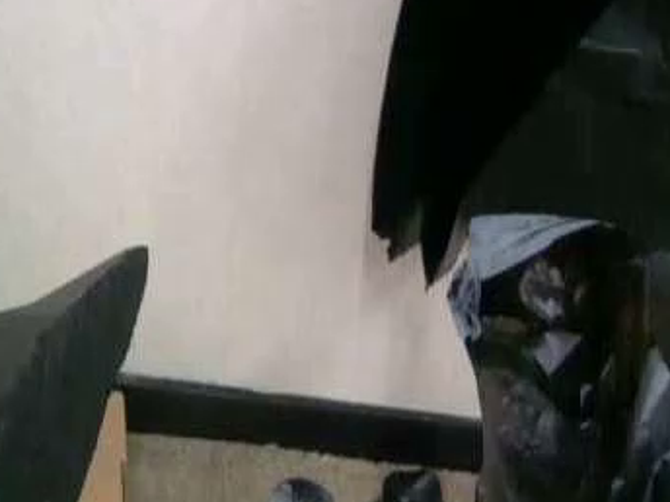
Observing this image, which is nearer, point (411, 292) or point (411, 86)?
point (411, 86)

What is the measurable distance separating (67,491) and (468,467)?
61.0 centimetres

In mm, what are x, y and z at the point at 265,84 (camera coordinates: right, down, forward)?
(-54, -100, 508)

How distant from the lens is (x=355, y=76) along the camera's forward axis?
0.508 metres

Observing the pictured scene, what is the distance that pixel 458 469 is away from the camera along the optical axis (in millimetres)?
660

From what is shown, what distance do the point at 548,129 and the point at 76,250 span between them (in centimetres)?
40.7

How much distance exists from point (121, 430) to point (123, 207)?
14.6cm

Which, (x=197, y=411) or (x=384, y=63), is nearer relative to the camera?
(x=384, y=63)

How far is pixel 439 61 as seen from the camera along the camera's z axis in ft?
1.457

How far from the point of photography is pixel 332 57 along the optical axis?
50.2 cm

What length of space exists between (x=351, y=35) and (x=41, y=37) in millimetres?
239

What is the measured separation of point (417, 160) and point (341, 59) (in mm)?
90

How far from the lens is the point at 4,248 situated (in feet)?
1.816

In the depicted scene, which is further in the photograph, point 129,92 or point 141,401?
point 141,401

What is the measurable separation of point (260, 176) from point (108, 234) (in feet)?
0.462

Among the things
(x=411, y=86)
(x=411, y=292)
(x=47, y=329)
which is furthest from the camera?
(x=411, y=292)

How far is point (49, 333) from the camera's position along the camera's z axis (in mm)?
91

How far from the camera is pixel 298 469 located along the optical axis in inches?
24.68

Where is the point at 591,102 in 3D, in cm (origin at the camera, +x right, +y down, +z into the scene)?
(19.9, -8.6, 48.2)

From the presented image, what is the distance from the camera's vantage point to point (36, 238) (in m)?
0.551

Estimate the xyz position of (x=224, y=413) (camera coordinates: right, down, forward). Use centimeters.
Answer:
(-10.7, 12.2, 62.4)

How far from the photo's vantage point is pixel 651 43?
0.461 meters

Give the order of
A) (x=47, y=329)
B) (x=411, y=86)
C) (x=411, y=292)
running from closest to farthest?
(x=47, y=329) → (x=411, y=86) → (x=411, y=292)
